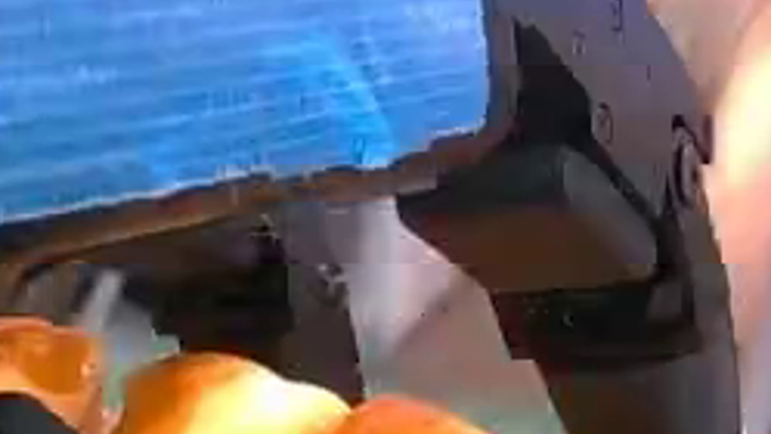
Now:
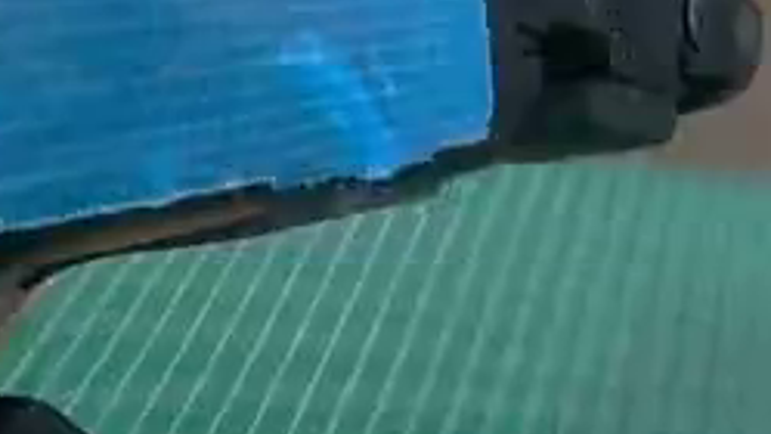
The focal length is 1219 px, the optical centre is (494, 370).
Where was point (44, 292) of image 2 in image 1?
out of view
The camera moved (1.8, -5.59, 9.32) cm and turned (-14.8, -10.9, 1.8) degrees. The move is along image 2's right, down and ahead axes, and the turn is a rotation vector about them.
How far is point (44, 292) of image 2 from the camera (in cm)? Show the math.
Match in image 1: out of view, so can't triangulate
Estimated depth: about 34.8 cm
